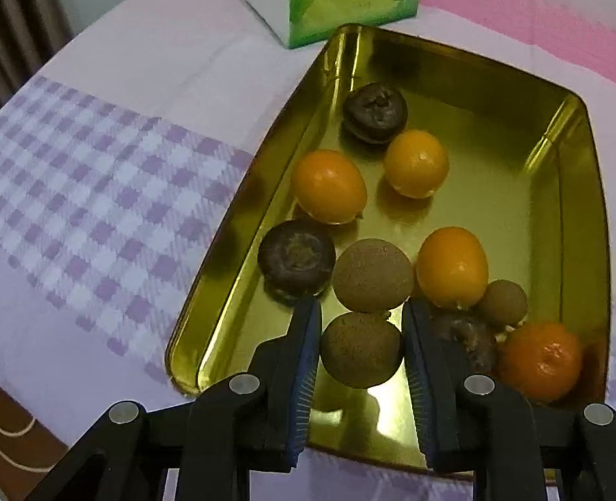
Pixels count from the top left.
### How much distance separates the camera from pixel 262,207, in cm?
Maybe 20.8 cm.

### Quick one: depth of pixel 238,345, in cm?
The depth is 19.3 cm.

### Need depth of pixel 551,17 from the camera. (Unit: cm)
It's about 34.5 cm away.

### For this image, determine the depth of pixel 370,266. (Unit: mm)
123 mm, roughly.

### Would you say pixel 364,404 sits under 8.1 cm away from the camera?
No

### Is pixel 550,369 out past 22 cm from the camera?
No

